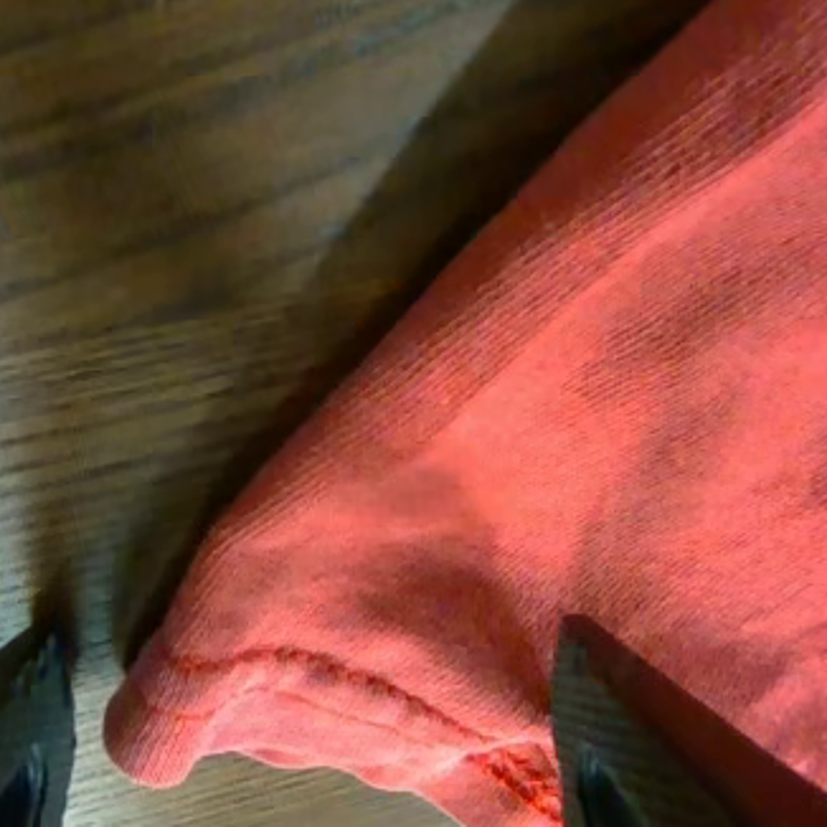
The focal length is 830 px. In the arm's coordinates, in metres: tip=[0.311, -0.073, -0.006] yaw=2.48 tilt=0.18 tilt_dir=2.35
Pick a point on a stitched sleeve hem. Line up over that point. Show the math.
Stitched sleeve hem: at (315, 691)
Spot straight below the gripper: (310, 663)
Error right in the image ≈ 0.001 m
Error up in the image ≈ -0.004 m
Image right, in the arm's axes = (cos(yaw), sin(yaw)) = (cos(2.48), sin(2.48)) = (-0.789, 0.614)
Image up, in the arm's axes = (-sin(yaw), cos(yaw)) = (-0.614, -0.789)
Move = error right · image right + error up · image up = 0.001 · (-0.789, 0.614) + (-0.004) · (-0.614, -0.789) = (0.002, 0.004) m
Goal = tip + move = (0.311, -0.073) + (0.002, 0.004) = (0.313, -0.069) m
Distance to move = √(0.002² + 0.004²) = 0.004 m
Already lined up (within 0.02 m)? 0.004 < 0.02, so yes
